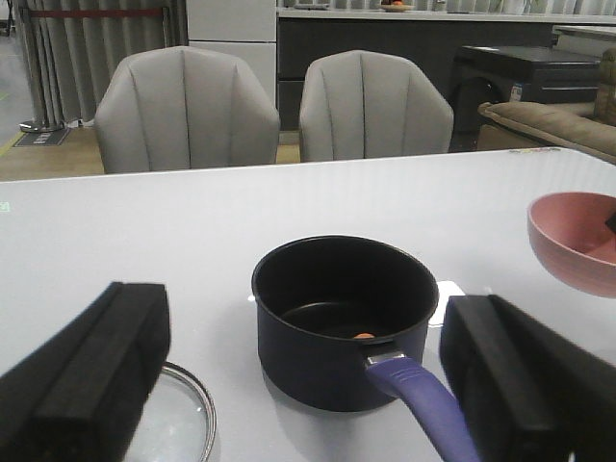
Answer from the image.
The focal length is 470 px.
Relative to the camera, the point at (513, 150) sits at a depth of 110.5 cm.
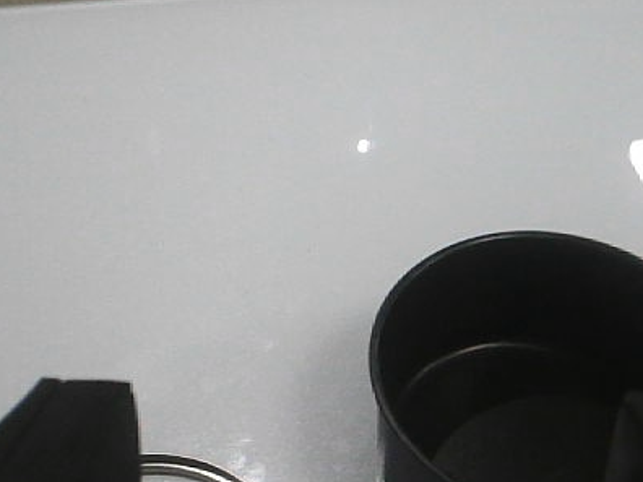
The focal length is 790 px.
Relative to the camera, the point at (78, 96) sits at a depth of 68.9 cm.
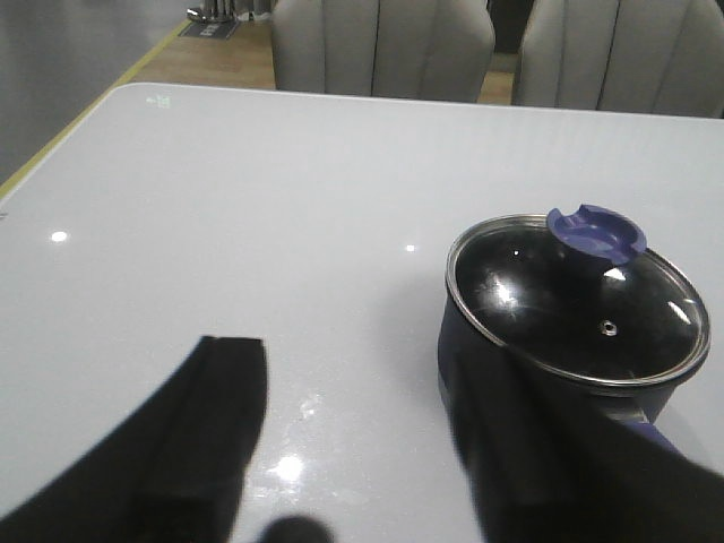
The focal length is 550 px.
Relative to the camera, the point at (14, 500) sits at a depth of 32.6 cm.
